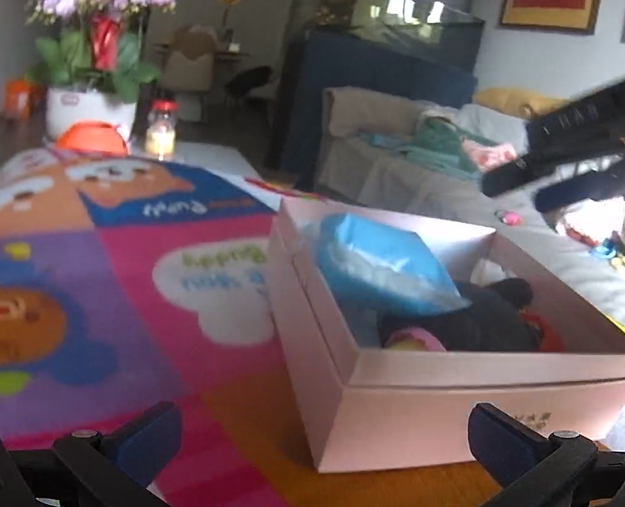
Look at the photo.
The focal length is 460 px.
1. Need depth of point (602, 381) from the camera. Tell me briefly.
Depth: 0.214 metres.
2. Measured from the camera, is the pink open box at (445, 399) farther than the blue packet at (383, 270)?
Nope.
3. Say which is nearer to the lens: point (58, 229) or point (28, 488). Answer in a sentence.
Point (28, 488) is closest.
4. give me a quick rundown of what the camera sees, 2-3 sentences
An open container with a few items inside sits on a colorful cartoon-print covering, with dark gripper parts at the frame edges. Behind it are a potted flowering plant, a small jar with a red lid and an orange-red object. A sofa with fabric and other bits on it is in the background.
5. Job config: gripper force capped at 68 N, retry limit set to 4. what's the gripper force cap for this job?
The gripper force is capped at 68 N.
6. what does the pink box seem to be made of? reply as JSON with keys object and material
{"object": "pink box", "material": "cardboard"}
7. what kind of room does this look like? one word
Livingroom
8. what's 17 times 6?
It's 102
